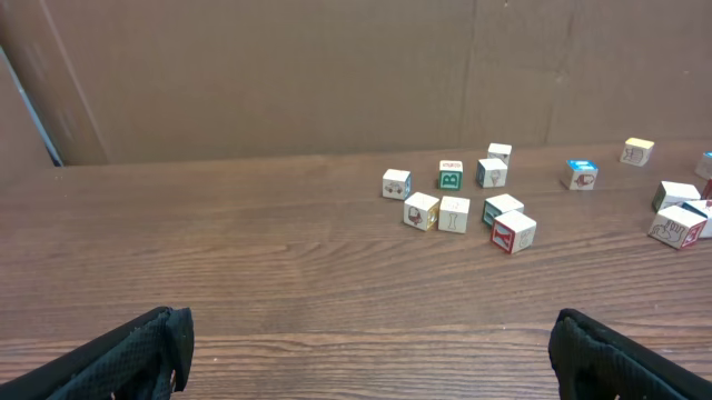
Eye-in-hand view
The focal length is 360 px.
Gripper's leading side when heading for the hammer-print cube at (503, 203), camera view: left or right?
right
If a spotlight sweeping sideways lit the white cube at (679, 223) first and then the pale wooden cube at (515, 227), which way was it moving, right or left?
left
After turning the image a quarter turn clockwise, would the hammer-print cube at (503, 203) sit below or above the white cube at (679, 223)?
above
